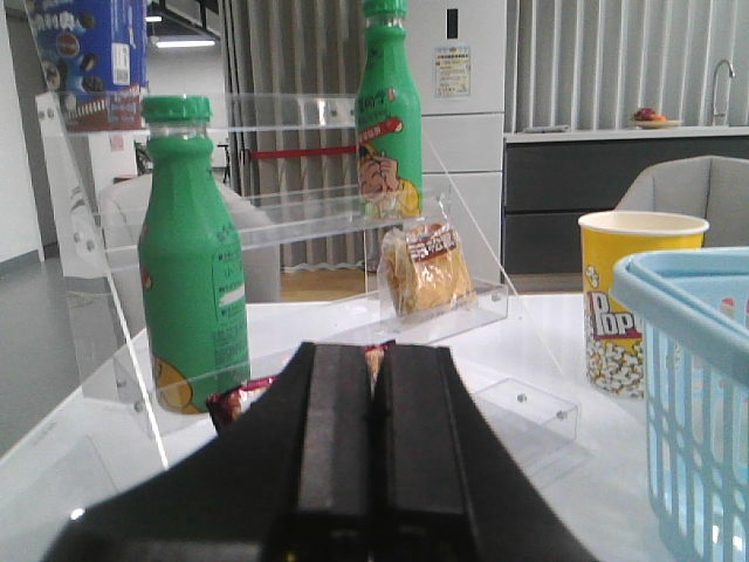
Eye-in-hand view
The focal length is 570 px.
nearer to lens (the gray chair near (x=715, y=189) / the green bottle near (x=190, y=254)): the green bottle
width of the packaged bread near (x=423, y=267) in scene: 8.1 cm
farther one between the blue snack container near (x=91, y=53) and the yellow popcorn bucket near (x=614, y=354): the yellow popcorn bucket
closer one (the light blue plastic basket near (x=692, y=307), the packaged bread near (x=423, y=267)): the light blue plastic basket
